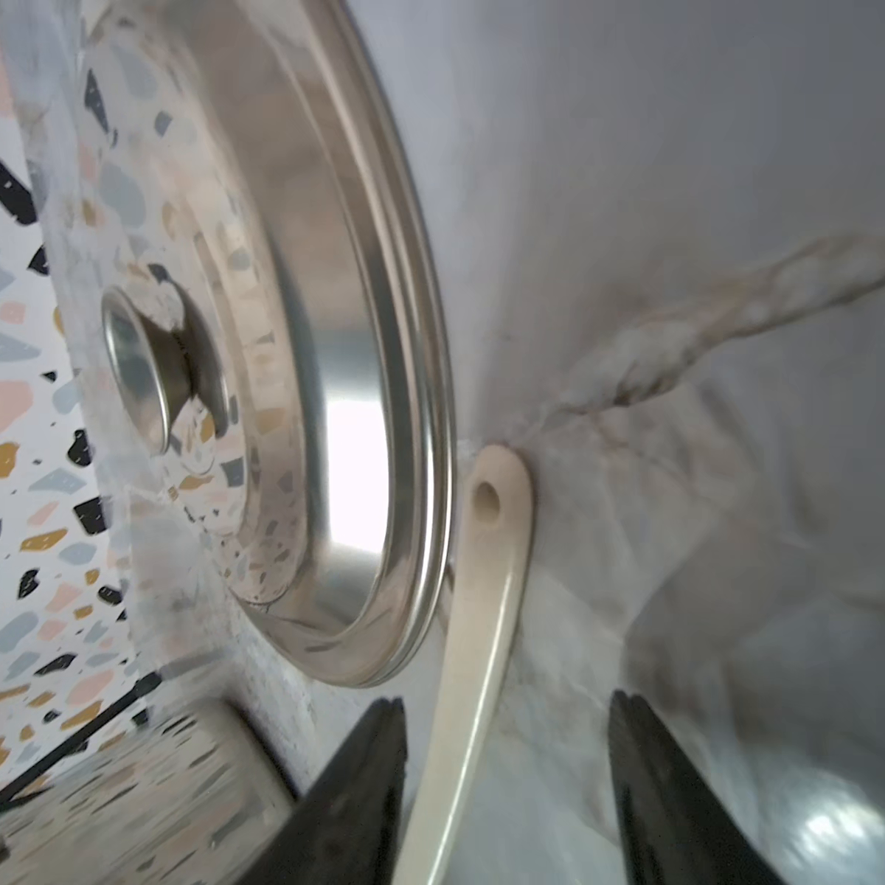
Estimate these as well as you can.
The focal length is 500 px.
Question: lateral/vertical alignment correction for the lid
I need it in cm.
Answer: 6.6 left and 5.4 up

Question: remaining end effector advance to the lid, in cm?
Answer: 7.1

